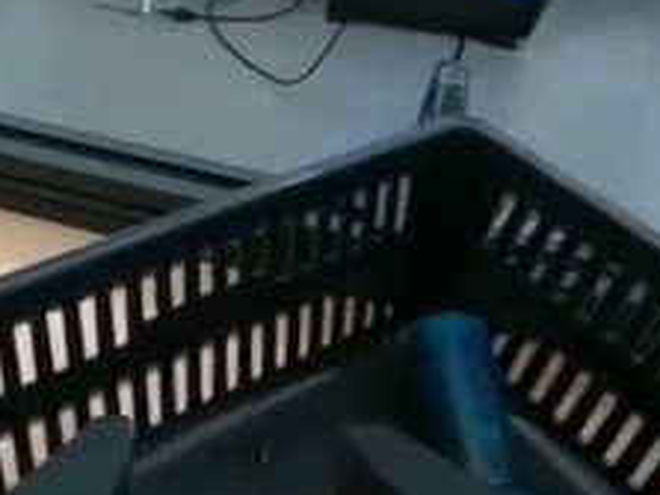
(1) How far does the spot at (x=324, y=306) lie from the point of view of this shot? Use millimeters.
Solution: 224 mm.
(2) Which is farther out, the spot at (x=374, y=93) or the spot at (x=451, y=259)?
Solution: The spot at (x=374, y=93).
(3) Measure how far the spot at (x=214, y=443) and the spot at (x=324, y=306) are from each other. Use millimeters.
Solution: 40 mm.
